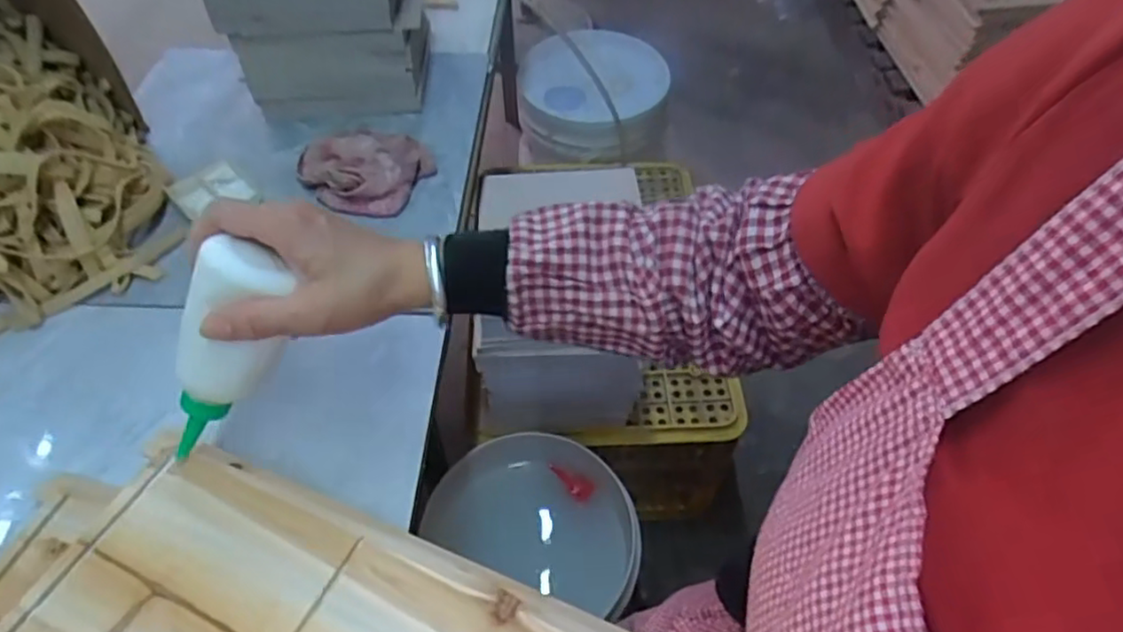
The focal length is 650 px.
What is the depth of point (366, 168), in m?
0.61
